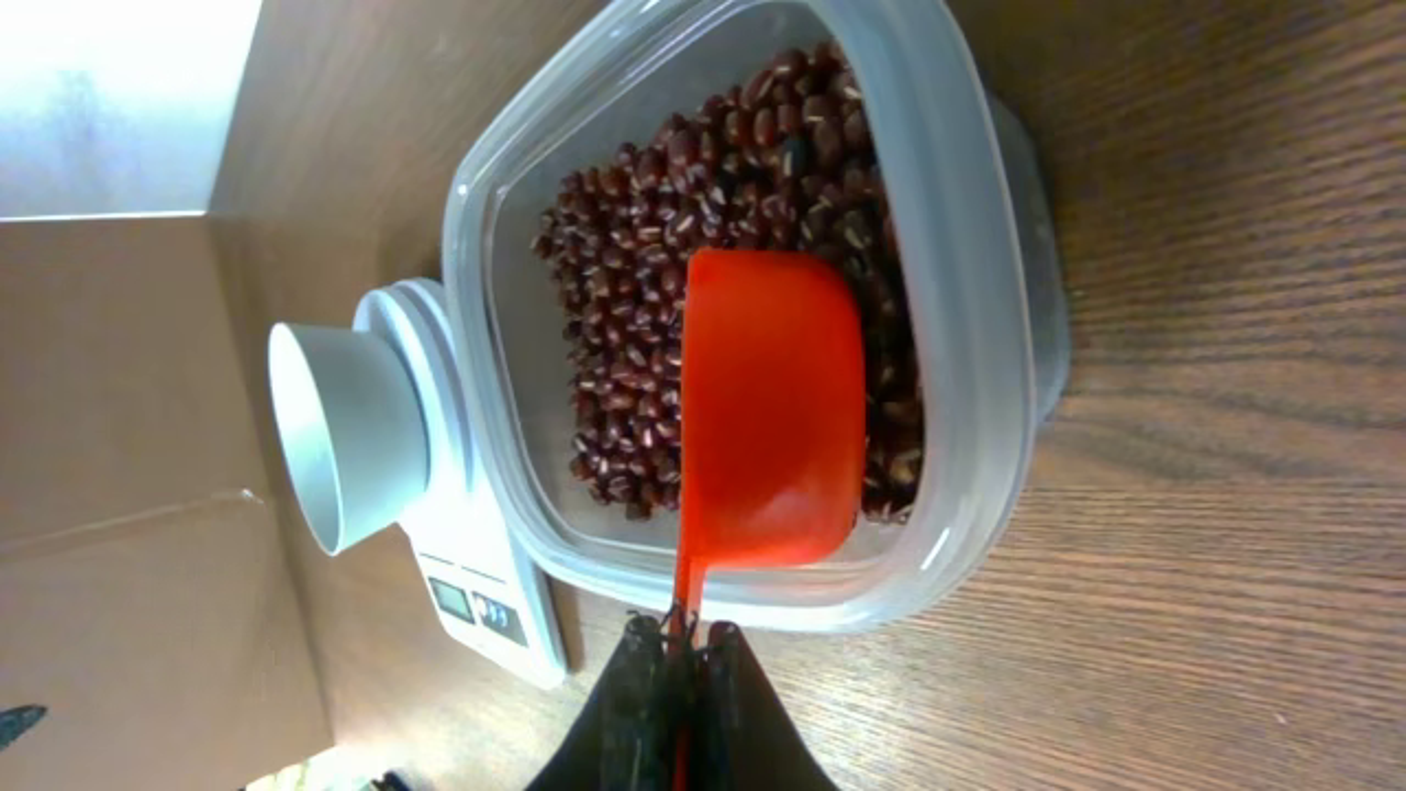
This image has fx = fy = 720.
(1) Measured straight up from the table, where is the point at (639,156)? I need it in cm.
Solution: 5.1 cm
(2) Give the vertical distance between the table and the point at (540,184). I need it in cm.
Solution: 6.3 cm
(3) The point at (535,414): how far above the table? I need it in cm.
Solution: 6.1 cm
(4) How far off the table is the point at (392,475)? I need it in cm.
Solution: 6.1 cm
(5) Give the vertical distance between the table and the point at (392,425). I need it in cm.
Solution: 5.7 cm
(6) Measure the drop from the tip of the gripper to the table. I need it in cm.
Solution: 10.5 cm
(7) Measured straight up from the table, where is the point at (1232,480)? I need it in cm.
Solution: 0.0 cm
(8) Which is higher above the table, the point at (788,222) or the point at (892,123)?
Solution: the point at (892,123)
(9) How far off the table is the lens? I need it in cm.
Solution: 15.8 cm
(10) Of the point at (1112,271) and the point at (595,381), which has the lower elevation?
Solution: the point at (1112,271)
